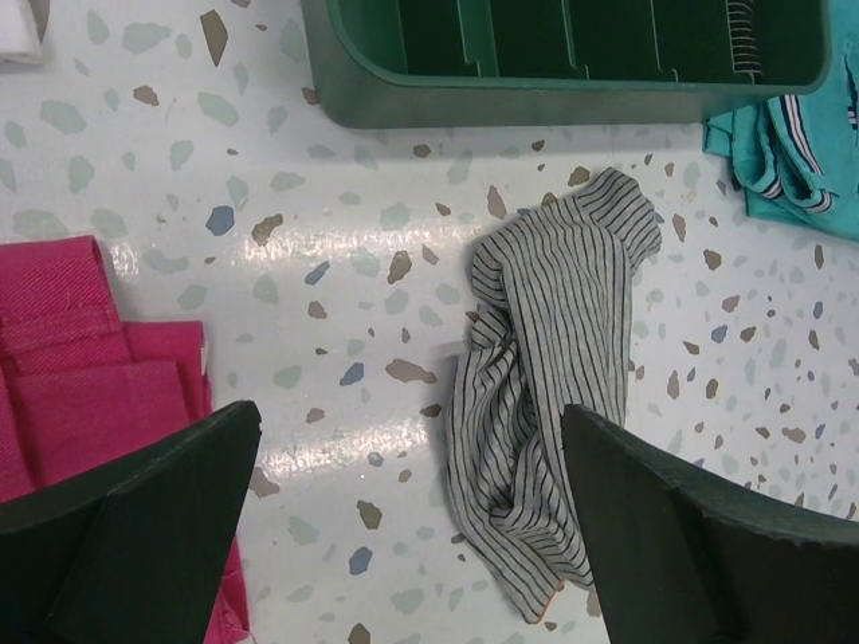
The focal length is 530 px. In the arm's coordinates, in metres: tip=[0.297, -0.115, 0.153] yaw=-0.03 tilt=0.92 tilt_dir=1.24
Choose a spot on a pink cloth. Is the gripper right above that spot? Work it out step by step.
Pink cloth: at (97, 388)
Where the gripper would land: (323, 376)
Gap right in the picture: about -0.098 m
Gap up in the picture: about -0.001 m
Picture right, in the arm's axes = (cos(yaw), sin(yaw)) = (cos(-0.03), sin(-0.03)) = (1.000, -0.030)
Picture up, in the arm's axes = (-sin(yaw), cos(yaw)) = (0.030, 1.000)
Move = gap right * picture right + gap up * picture up = -0.098 * (1.000, -0.030) + (-0.001) * (0.030, 1.000) = (-0.098, 0.002) m
Target = tip + move = (0.297, -0.115) + (-0.098, 0.002) = (0.199, -0.113) m
Length of the move = sqrt((-0.098)^2 + 0.002^2) = 0.098 m
Lined up (within 0.02 m)? 0.098 >= 0.02, so no
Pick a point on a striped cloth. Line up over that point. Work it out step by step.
Striped cloth: at (553, 274)
Where the gripper would land: (323, 376)
Gap right in the picture: about 0.126 m
Gap up in the picture: about 0.058 m
Picture right, in the arm's axes = (cos(yaw), sin(yaw)) = (cos(-0.03), sin(-0.03)) = (1.000, -0.030)
Picture up, in the arm's axes = (-sin(yaw), cos(yaw)) = (0.030, 1.000)
Move = gap right * picture right + gap up * picture up = 0.126 * (1.000, -0.030) + 0.058 * (0.030, 1.000) = (0.128, 0.054) m
Target = tip + move = (0.297, -0.115) + (0.128, 0.054) = (0.425, -0.061) m
Length of the move = sqrt(0.128^2 + 0.054^2) = 0.139 m
Lined up before the move (within 0.02 m)? 0.139 >= 0.02, so no
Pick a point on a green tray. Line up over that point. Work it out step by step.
Green tray: at (490, 43)
Where the gripper would land: (323, 376)
Gap right in the picture: about 0.095 m
Gap up in the picture: about 0.198 m
Picture right, in the arm's axes = (cos(yaw), sin(yaw)) = (cos(-0.03), sin(-0.03)) = (1.000, -0.030)
Picture up, in the arm's axes = (-sin(yaw), cos(yaw)) = (0.030, 1.000)
Move = gap right * picture right + gap up * picture up = 0.095 * (1.000, -0.030) + 0.198 * (0.030, 1.000) = (0.101, 0.195) m
Target = tip + move = (0.297, -0.115) + (0.101, 0.195) = (0.398, 0.080) m
Length of the move = sqrt(0.101^2 + 0.195^2) = 0.220 m
Lined up before the move (within 0.02 m)? 0.220 >= 0.02, so no
